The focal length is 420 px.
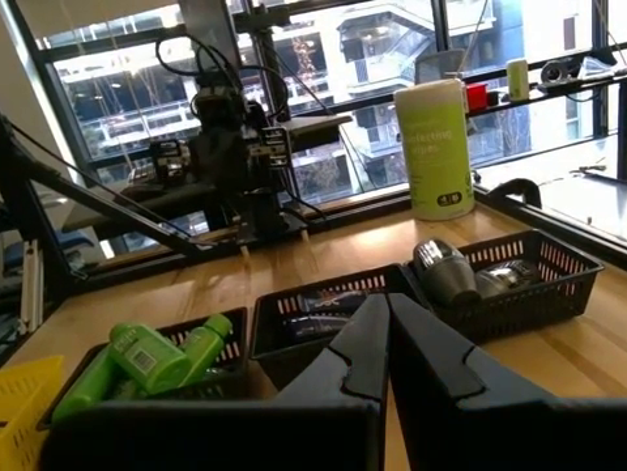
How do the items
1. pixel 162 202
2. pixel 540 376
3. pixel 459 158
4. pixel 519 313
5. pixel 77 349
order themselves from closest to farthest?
1. pixel 540 376
2. pixel 519 313
3. pixel 77 349
4. pixel 459 158
5. pixel 162 202

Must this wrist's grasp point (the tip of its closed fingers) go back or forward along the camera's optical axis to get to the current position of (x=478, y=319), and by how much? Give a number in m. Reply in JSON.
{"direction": "forward", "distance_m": 0.237}

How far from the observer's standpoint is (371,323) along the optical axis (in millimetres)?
84

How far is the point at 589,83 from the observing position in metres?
2.326

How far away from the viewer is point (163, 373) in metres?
0.327

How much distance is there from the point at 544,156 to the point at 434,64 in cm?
136.3

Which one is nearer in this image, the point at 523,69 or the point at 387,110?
the point at 523,69

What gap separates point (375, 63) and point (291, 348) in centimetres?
356.0

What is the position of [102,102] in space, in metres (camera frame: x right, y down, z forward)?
(-1.607, -1.017, 3.401)

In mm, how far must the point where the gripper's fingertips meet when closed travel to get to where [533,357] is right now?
287

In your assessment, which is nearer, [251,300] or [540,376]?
[540,376]

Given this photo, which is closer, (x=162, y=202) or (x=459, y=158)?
(x=459, y=158)

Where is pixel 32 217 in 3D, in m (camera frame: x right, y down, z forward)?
(-0.431, -0.027, 0.691)

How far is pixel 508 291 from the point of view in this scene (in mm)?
375

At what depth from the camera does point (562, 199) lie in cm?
277.9

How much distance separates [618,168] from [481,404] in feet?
11.696

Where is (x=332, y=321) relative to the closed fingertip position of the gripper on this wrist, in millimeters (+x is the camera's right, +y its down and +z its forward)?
(-3, 57, 268)

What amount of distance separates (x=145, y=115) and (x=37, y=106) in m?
0.696

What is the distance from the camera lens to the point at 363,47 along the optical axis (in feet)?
11.378

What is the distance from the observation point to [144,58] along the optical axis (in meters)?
3.340

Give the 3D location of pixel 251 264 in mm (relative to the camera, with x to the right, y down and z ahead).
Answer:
(-96, 47, 683)

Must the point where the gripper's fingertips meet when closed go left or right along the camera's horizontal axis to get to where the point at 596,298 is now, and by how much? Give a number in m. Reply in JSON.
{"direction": "right", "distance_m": 0.250}

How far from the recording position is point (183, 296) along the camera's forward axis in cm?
62.9

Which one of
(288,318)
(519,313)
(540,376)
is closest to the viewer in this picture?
(540,376)

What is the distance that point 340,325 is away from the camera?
0.374 m

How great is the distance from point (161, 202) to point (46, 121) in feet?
8.948

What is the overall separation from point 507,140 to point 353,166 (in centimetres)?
143.4
